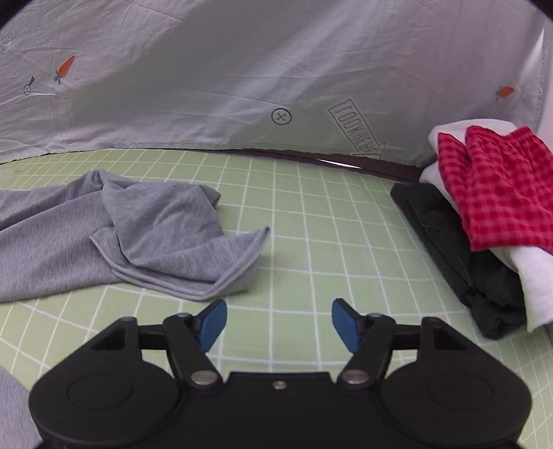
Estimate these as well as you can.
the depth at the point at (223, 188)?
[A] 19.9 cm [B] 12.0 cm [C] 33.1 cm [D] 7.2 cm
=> C
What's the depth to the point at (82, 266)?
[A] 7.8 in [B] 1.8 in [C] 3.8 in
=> A
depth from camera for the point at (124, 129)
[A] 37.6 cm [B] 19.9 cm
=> A
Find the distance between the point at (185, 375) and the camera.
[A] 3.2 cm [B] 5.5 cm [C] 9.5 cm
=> B
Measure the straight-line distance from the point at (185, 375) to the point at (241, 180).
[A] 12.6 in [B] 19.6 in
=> A
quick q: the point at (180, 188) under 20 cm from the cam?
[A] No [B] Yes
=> A
